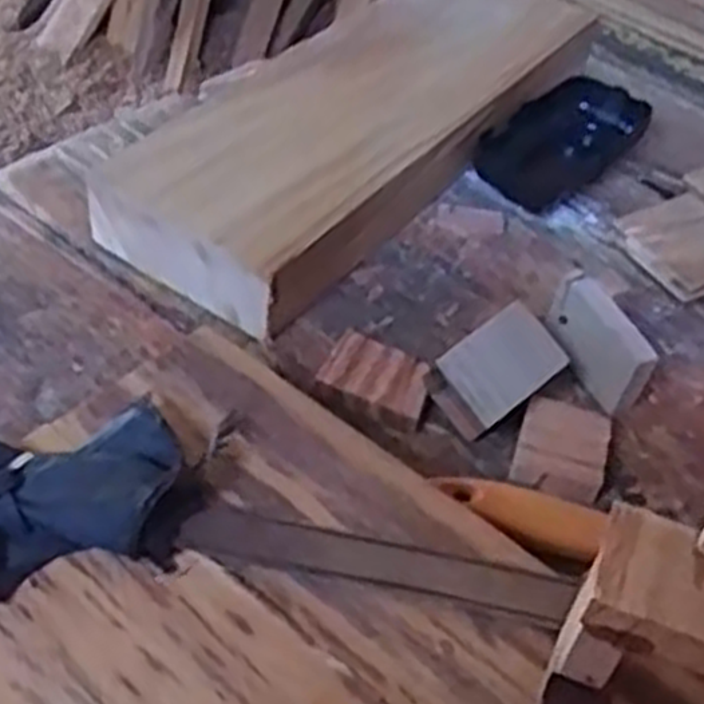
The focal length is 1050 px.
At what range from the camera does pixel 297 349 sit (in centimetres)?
44.6

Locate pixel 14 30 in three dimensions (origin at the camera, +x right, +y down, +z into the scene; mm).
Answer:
(-718, -683, 2241)

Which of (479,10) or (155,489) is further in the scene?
(479,10)

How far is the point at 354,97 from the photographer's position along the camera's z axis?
1.716ft

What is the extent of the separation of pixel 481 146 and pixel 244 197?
0.142m

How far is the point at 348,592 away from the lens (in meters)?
0.307

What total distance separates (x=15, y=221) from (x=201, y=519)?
0.755 feet

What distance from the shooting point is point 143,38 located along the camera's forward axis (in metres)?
2.136

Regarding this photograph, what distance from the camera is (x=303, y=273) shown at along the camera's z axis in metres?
0.447

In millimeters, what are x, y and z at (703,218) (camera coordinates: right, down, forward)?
(166, -63, 503)

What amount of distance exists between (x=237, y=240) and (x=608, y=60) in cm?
53.1

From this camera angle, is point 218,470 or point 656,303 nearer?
point 218,470

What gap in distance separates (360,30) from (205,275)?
0.204 metres

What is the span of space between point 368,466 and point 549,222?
23.0cm

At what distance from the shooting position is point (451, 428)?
42.5cm

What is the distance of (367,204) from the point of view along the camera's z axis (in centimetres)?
46.9

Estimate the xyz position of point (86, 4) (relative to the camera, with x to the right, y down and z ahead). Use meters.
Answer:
(-0.551, -0.719, 2.194)

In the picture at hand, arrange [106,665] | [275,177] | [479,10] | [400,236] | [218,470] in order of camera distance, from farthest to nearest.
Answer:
[479,10] > [400,236] > [275,177] > [218,470] > [106,665]

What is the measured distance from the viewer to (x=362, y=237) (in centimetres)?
48.0

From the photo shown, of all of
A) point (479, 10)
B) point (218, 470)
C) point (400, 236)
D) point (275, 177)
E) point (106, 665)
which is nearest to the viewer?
point (106, 665)

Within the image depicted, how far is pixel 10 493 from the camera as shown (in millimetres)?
309

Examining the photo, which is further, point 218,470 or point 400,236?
point 400,236

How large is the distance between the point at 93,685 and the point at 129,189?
0.758 ft
